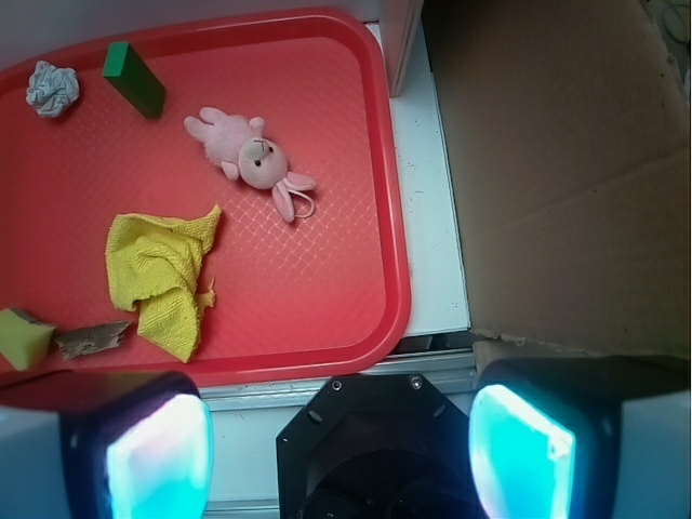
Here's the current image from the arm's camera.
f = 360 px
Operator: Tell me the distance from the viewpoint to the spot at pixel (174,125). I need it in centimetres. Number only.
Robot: 30.6
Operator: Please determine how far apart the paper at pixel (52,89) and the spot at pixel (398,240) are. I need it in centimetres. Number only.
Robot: 33.5
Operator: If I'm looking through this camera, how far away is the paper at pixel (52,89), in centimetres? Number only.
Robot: 29.6
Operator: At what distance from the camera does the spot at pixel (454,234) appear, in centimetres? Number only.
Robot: 30.0
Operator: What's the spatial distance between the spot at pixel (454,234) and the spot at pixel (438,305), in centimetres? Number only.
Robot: 6.2
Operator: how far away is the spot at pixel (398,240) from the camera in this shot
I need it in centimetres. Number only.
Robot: 28.4
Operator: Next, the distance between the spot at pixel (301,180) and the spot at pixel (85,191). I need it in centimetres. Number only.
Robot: 19.3
